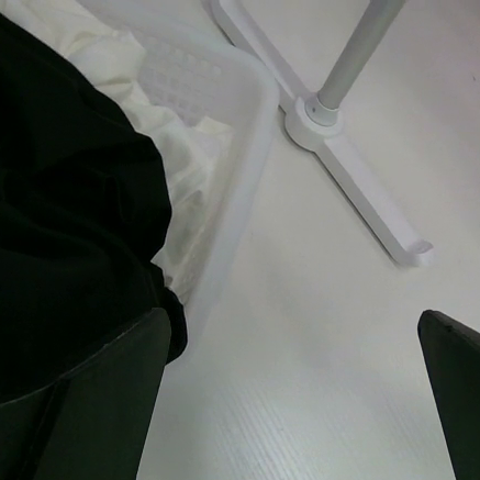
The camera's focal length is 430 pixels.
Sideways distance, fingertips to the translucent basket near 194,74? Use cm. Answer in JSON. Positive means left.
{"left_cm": 8.6}

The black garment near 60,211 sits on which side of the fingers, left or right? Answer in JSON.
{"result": "left"}

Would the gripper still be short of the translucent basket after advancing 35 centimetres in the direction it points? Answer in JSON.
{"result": false}

